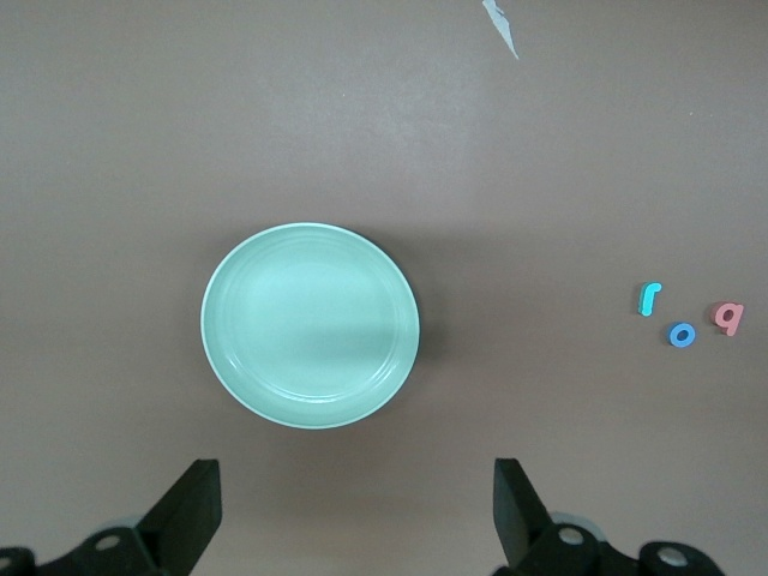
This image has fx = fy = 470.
Figure out whether the green plate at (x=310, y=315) lies left or right of the hand.
Answer: left
If the end effector travels 20 centimeters straight along where it's pointed, does it stop short of the green plate? Answer yes or no.
Answer: yes
